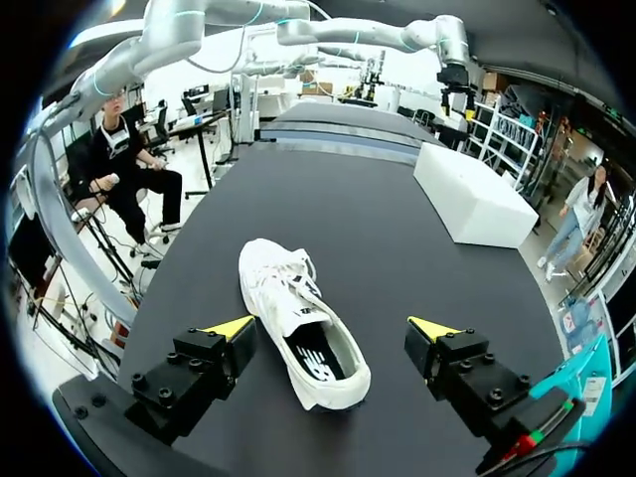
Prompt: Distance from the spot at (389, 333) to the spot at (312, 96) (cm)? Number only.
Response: 445.4

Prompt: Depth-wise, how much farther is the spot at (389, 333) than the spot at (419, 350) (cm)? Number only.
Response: 20.8

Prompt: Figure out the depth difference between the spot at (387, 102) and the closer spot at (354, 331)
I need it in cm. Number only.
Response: 282.3

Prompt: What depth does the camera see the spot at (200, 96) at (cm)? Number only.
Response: 327.9

